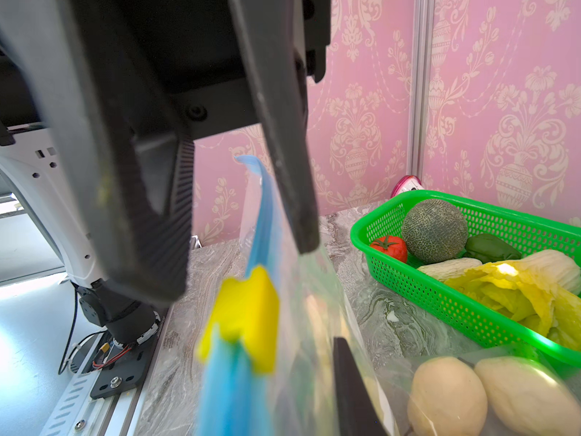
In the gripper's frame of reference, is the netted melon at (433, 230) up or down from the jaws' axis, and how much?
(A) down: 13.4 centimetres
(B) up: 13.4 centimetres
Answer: A
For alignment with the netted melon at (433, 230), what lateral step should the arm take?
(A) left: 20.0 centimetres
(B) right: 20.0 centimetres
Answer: B
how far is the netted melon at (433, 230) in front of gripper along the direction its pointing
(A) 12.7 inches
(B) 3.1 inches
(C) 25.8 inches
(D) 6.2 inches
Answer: A
